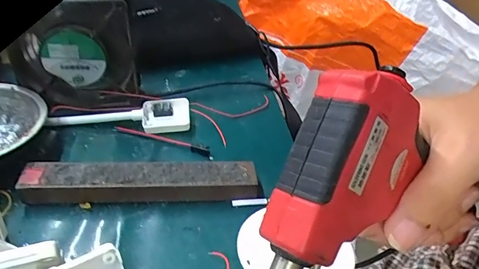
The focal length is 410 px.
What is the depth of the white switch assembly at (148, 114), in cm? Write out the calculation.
Endpoints: (44, 125), (190, 112)
Actual span ≈ 14.8 cm
Apparent span = √((190 - 44)² + (125 - 112)²) = 147 px
Distance from the camera = focal length × actual span / apparent span = 410 × 14.8 / 147 = 41.3 cm
